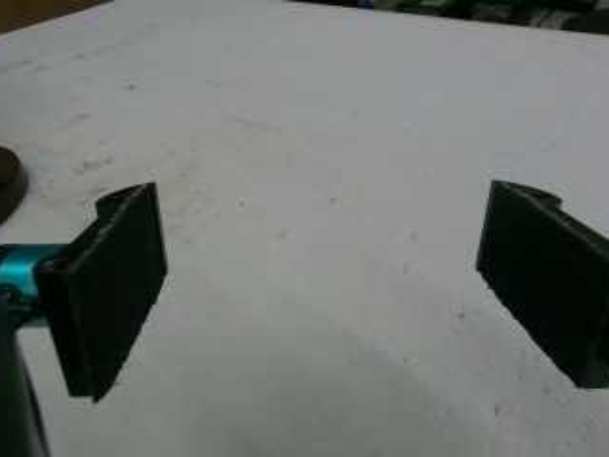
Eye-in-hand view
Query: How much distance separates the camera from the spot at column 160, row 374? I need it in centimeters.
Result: 13.6
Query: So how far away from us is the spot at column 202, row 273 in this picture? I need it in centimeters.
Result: 16.9
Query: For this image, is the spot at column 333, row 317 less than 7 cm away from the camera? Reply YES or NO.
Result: NO.
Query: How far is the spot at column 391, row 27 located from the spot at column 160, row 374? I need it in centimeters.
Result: 35.6
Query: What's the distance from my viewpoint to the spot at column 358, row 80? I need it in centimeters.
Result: 29.6
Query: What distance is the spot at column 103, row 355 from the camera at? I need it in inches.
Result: 2.9
